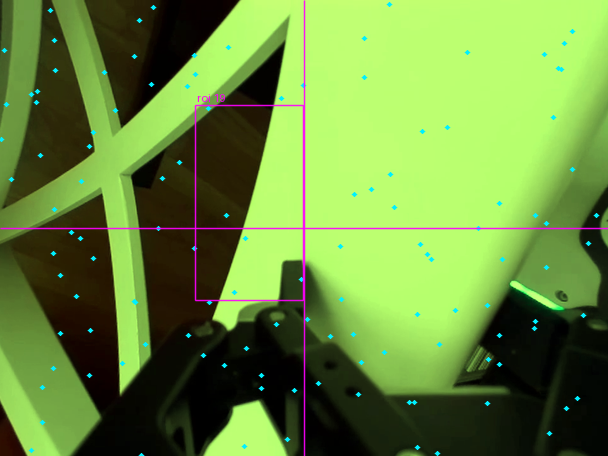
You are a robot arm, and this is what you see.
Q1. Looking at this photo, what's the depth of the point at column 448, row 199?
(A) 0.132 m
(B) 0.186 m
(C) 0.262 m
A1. A

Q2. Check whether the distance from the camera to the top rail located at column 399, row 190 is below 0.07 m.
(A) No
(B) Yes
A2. A

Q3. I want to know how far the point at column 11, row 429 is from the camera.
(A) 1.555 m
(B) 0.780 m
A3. B

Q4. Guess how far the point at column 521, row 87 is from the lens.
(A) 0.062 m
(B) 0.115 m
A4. B

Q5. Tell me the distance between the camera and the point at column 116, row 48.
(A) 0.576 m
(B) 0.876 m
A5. B

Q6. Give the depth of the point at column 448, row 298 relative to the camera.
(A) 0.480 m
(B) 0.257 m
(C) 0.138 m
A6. C

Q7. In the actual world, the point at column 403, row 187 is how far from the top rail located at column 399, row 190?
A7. 0.002 m

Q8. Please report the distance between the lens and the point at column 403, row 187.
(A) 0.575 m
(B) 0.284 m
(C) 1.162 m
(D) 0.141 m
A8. D

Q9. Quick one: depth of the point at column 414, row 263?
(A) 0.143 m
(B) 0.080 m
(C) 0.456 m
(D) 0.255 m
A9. A

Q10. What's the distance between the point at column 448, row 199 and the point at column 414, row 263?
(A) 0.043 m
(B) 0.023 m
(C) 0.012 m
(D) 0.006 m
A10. B

